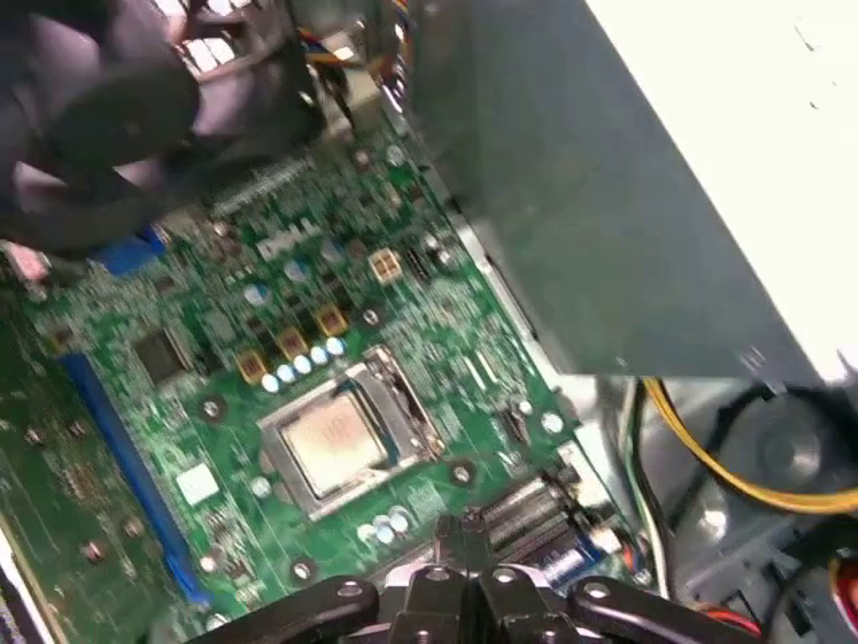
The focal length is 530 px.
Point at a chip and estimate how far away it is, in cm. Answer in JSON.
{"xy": [162, 361], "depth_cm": 21.8}
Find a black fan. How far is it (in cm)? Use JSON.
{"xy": [117, 130], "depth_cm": 12.8}
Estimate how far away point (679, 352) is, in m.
0.123
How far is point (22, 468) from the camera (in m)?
0.158
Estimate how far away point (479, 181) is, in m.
0.192
